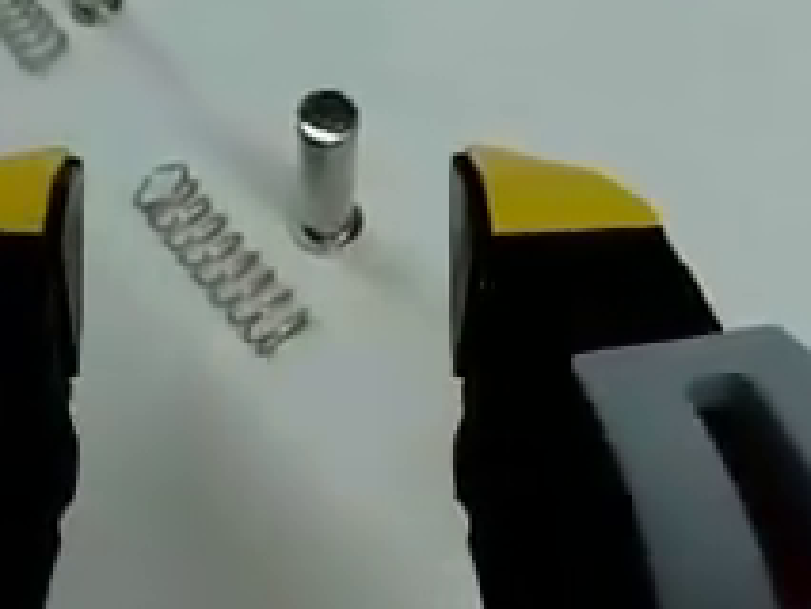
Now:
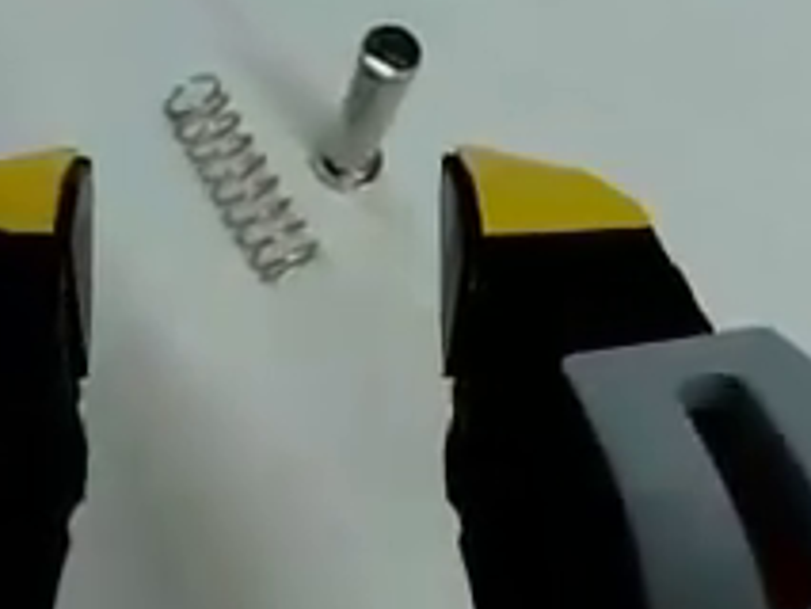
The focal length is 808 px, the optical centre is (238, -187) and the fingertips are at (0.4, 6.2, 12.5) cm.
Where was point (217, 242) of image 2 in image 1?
[208, 319]
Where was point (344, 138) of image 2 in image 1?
[314, 206]
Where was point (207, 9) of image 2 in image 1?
[165, 99]
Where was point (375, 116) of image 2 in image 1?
[334, 180]
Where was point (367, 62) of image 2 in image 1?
[305, 131]
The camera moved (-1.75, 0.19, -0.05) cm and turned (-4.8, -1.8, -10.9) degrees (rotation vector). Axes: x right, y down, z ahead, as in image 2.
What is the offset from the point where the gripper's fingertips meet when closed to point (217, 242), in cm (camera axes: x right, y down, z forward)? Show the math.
Same point in image 1: (208, 319)
Lens distortion: too large to triangulate
Depth: about 16.5 cm
Right of the camera: about -0.5 cm
Down from the camera: about 9.8 cm
From the fingertips = (right, down, depth) - fingertips = (-0.5, 9.8, 16.5) - (0.4, 6.2, 12.5) = (-0.9, 3.6, 4.0) cm
Between the fingers? no
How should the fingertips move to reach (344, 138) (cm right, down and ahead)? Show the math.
Same point in image 1: (314, 206)
Lens distortion: too large to triangulate
Depth: about 16.7 cm
Right of the camera: about 2.3 cm
Down from the camera: about 7.2 cm
From the fingertips = (right, down, depth) - fingertips = (2.3, 7.2, 16.7) - (0.4, 6.2, 12.5) = (1.9, 1.0, 4.2) cm
Between the fingers? no
